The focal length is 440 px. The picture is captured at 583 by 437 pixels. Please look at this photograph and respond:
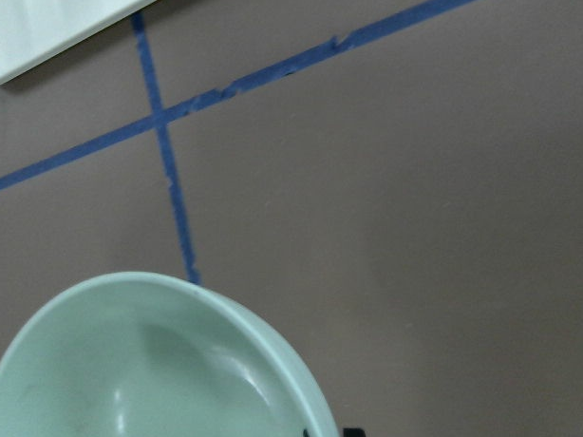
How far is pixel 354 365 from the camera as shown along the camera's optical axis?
246 millimetres

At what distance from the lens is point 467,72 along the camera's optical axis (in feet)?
0.746

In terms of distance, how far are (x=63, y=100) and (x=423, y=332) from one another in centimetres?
30.3

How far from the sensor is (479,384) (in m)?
0.222

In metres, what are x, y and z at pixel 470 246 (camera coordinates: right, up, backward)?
(0.092, -0.014, -0.225)

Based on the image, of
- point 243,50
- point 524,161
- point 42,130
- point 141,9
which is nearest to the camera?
point 524,161

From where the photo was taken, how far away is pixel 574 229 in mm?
208

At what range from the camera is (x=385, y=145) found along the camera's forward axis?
0.795 ft

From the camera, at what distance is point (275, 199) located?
0.874 feet

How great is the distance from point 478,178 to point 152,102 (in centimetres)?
21.5

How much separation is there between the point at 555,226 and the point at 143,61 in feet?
0.899

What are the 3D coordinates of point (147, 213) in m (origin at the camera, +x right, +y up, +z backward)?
(-0.098, 0.004, -0.302)

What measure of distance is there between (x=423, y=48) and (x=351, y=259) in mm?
122

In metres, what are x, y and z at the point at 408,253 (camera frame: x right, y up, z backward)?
(0.063, -0.019, -0.237)

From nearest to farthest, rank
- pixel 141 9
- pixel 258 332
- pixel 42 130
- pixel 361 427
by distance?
pixel 258 332 < pixel 361 427 < pixel 141 9 < pixel 42 130

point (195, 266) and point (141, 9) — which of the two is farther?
point (141, 9)

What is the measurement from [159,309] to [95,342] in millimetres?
33

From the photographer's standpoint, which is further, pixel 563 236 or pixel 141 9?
pixel 141 9

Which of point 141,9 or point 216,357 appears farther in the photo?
point 141,9

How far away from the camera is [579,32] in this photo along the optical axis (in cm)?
20.9

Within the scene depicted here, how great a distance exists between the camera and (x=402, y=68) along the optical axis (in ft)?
0.788

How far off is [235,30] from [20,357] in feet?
0.709

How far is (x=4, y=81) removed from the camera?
348mm
